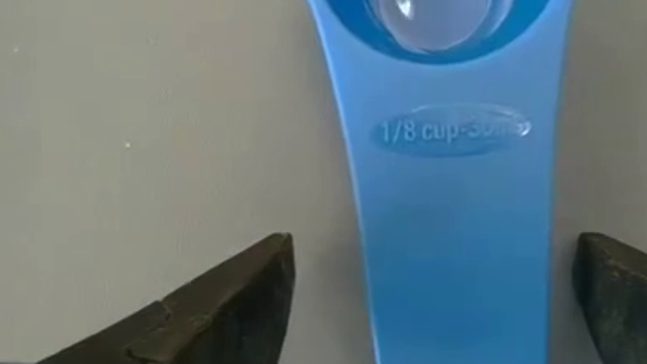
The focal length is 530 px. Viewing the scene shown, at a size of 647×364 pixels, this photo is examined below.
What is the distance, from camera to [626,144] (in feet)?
0.30

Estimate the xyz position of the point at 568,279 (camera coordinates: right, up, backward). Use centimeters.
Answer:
(4.8, -1.9, -10.0)

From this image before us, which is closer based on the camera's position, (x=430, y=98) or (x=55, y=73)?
(x=430, y=98)

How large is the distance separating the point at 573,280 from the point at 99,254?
0.316 ft

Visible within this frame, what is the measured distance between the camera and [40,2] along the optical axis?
12.7cm

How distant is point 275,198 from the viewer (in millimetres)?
109

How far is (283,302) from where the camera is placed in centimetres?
9.9

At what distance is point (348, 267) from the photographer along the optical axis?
0.11 meters

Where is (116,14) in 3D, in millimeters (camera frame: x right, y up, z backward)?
(-45, 37, -122)

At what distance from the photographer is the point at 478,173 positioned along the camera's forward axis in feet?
0.27

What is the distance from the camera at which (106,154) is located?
117mm

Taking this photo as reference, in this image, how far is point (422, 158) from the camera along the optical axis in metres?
0.09

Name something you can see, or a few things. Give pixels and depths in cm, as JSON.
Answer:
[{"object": "blue cup", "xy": [433, 109], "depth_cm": 8.3}]

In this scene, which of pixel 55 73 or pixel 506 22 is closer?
pixel 506 22

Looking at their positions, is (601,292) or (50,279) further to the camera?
(50,279)

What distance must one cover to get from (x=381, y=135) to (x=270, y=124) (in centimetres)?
3.1

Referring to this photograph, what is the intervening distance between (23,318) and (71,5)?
68 millimetres
